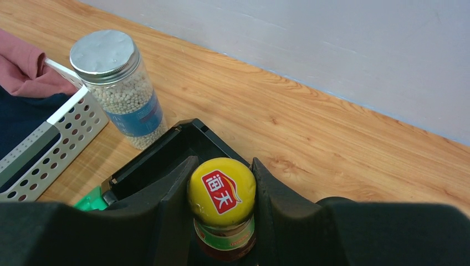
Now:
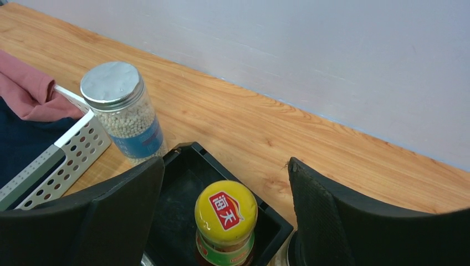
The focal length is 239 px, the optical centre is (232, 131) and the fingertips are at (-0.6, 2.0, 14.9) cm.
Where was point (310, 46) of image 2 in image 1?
[319, 16]
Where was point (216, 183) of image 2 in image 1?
[212, 161]
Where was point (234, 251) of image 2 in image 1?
[234, 235]
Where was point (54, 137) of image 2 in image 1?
[47, 113]
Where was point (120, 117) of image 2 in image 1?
[115, 91]
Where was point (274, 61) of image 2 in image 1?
[280, 33]
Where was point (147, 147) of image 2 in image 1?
[145, 124]
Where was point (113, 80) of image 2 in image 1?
[106, 50]
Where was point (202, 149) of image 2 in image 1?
[203, 126]
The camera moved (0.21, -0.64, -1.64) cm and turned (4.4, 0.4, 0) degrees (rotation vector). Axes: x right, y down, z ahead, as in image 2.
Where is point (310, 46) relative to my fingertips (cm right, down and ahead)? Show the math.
Same point in image 1: (319, 16)
Lens distortion: small
With the camera's turn undone = (319, 16) rotated by (-4.4, -0.4, 0) degrees = (314, 38)
Parallax in y = 38 - 46 = -8 px, too small to triangulate
Estimated depth ~ 32.4 cm
Right of the camera = (x - centre x) * depth / focal length = (310 - 232) * 32.4 / 239 = 10.6 cm
Down from the camera = (y - centre y) * depth / focal length = (46 - 131) * 32.4 / 239 = -11.5 cm
Offset = (right, down, depth) - fingertips = (10.6, -11.5, 32.4) - (-0.6, 2.0, 14.9) = (11.2, -13.5, 17.5) cm
Would closing now pinch that exact spot? no
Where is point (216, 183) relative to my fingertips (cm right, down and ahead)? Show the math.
Same point in image 1: (212, 161)
Lens distortion: small
With the camera's turn undone = (212, 161) rotated by (-4.4, -0.4, 0) degrees = (210, 180)
Parallax in x = 210 - 216 = -6 px, too small to triangulate
Estimated depth ~ 13.1 cm
Right of the camera = (x - centre x) * depth / focal length = (216 - 232) * 13.1 / 239 = -0.9 cm
Down from the camera = (y - centre y) * depth / focal length = (183 - 131) * 13.1 / 239 = 2.9 cm
Offset = (right, down, depth) - fingertips = (-0.9, 2.9, 13.1) - (-0.6, 2.0, 14.9) = (-0.3, 0.9, -1.8) cm
Would closing now pinch that exact spot? yes
